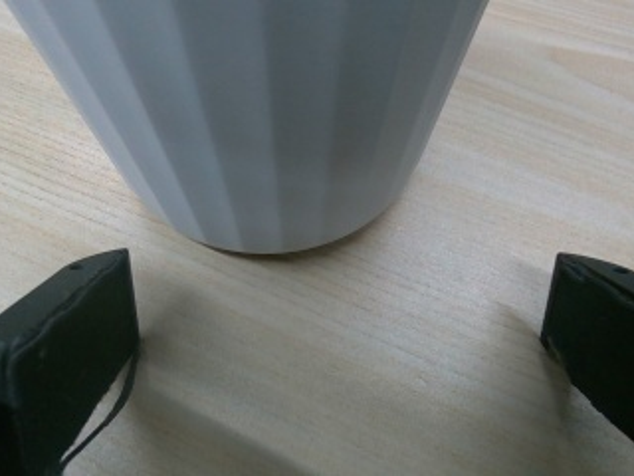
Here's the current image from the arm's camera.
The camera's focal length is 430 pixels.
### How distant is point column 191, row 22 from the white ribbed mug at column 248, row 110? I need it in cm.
1.5cm.

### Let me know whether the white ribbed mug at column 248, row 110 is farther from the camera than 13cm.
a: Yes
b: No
b

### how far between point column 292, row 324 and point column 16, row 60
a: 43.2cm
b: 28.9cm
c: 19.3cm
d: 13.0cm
d

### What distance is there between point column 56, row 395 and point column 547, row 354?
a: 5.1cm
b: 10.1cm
b

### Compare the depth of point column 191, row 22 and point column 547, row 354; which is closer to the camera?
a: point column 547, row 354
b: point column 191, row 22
b

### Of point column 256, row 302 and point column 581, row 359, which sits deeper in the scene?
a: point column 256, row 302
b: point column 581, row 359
a

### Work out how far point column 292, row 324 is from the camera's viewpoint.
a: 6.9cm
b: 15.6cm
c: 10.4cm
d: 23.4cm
c

